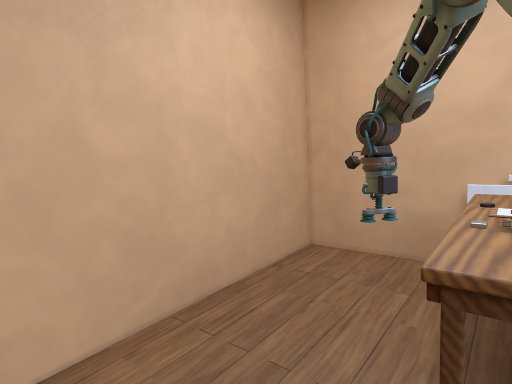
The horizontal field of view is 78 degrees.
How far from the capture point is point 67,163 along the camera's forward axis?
5.567ft

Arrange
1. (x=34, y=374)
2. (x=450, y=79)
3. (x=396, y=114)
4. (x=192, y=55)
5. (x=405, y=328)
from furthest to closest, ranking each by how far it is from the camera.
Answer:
(x=450, y=79), (x=192, y=55), (x=405, y=328), (x=34, y=374), (x=396, y=114)

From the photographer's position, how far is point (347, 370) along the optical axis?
159.0 centimetres

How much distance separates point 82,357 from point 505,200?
2591 millimetres

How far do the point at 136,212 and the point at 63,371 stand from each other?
3.052 ft

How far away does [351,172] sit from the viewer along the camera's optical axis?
132.02 inches

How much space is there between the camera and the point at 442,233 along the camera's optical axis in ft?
9.48

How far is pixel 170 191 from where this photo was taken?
2.21m

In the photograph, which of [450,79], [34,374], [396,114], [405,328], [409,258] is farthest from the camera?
[409,258]

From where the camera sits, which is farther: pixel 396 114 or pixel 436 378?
pixel 436 378

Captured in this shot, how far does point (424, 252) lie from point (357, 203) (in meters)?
0.77

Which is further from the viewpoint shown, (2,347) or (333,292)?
(333,292)

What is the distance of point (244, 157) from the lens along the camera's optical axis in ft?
9.21

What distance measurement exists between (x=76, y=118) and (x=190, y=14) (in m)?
1.17

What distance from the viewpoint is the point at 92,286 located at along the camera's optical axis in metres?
1.82

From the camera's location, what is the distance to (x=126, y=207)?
1.97 metres

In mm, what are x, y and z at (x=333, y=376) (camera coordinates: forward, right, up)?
(1554, 379, -902)

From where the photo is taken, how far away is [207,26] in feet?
7.95

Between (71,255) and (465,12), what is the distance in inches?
75.67

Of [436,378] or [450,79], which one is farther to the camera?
[450,79]

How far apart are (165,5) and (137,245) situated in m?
1.60

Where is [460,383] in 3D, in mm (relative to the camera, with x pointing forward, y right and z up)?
(921, 593, -555)

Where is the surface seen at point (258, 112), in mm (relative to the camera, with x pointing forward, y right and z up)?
(2939, 23, 736)
